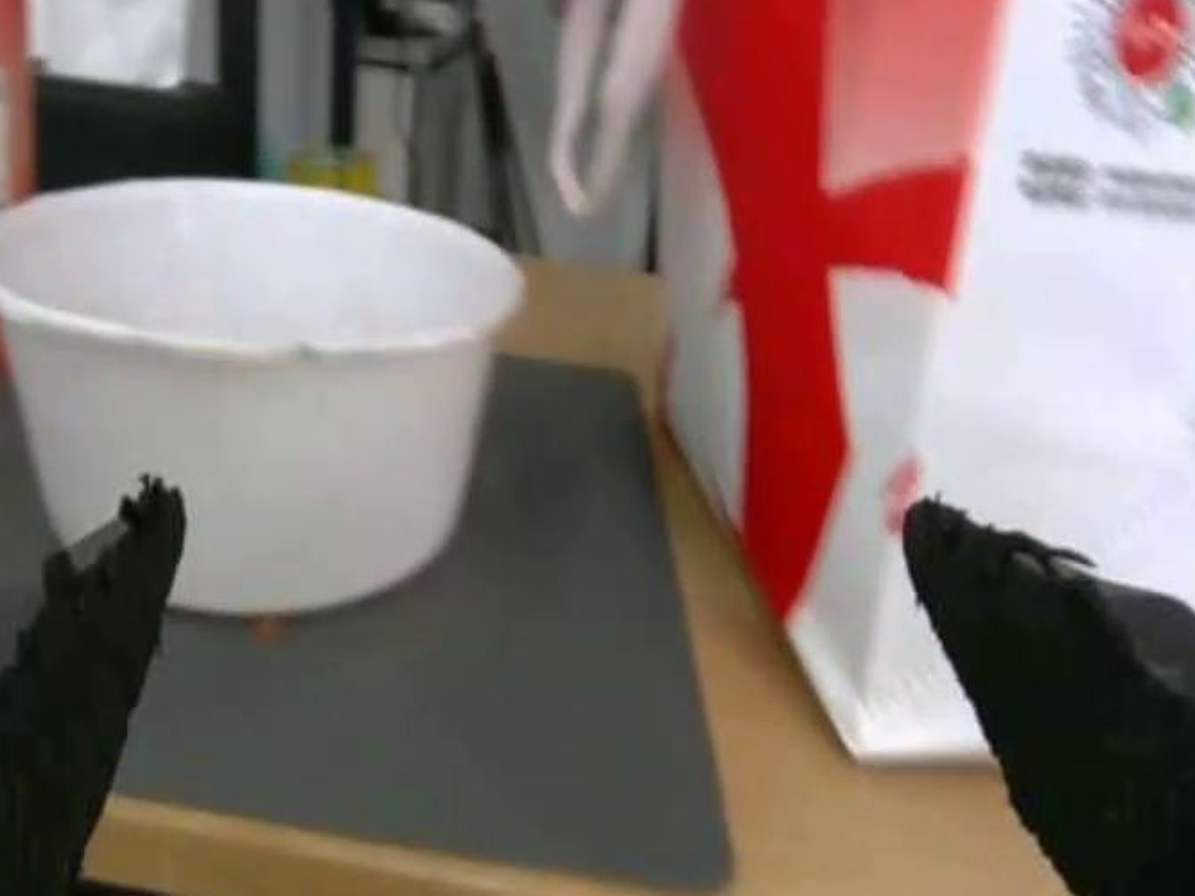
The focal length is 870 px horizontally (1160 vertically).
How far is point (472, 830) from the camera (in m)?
0.283
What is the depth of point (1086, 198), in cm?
26.6
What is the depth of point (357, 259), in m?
0.490
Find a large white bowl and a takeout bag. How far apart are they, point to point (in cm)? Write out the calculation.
Large white bowl: at (271, 347), depth ~ 29.1 cm
Takeout bag: at (959, 185), depth ~ 26.7 cm
Gap in the image plane ~ 22.1 cm
Depth gap = 29.1 - 26.7 = 2.4 cm
Distance = sqrt(gap in the image plane**2 + depth gap**2) = sqrt(22.1**2 + 2.4**2) = 22.2 cm
